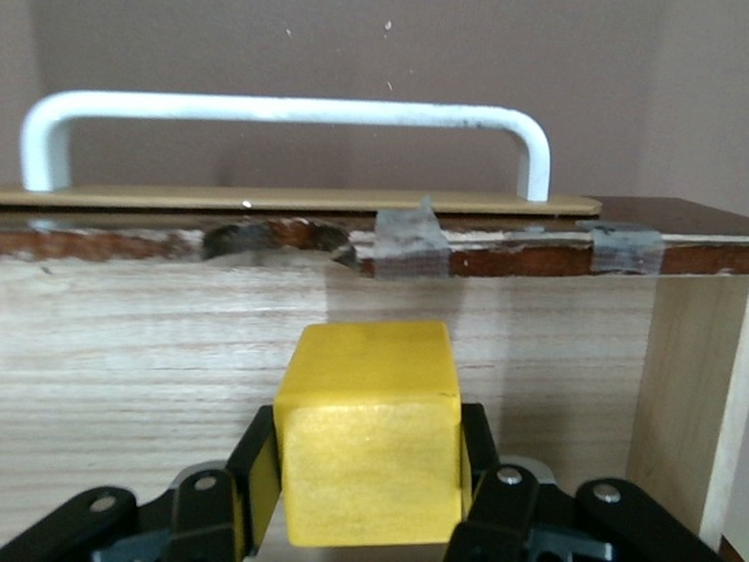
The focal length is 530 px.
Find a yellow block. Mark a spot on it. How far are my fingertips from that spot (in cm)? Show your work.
Where the fingertips would meet: pixel (371, 429), depth ≈ 16.4 cm
Yellow block: pixel (367, 401), depth ≈ 13.6 cm
Ahead = object depth - fingertip depth = 13.6 - 16.4 = -2.8 cm
Right of the fingertips ≈ 0.1 cm
Down from the fingertips ≈ -1.7 cm
Distance = √(ahead² + right² + down²) = √((-2.8)² + 0.1² + (-1.7)²) = 3.3 cm
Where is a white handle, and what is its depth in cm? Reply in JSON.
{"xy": [45, 128], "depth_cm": 15.6}
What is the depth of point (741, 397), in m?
0.182
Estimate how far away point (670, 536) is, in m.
0.093
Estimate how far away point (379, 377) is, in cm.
14.5
